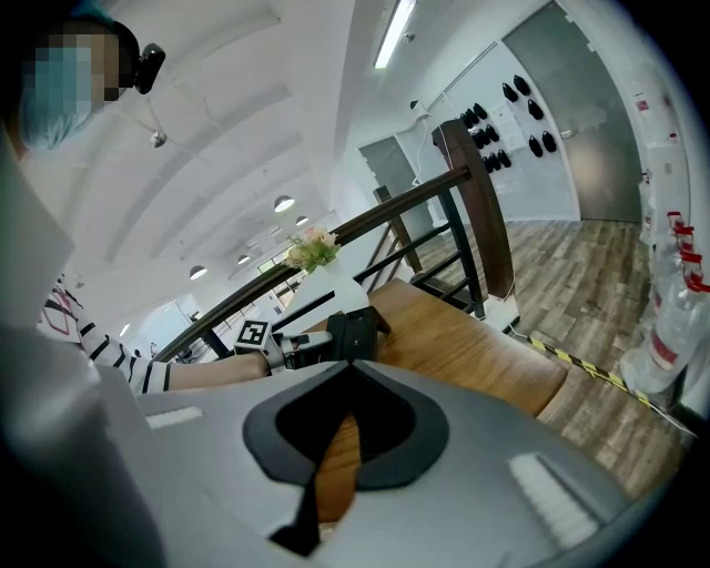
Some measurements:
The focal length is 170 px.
3D dist pixel (361, 199) to pixel (247, 178): 2.95 meters.
depth at pixel (361, 199): 3.39 meters.
depth of pixel (247, 178): 3.49 meters.
line length pixel (437, 338) to pixel (412, 146): 4.28 meters.
more distant of pixel (412, 298) / pixel (271, 140): Pixel (271, 140).
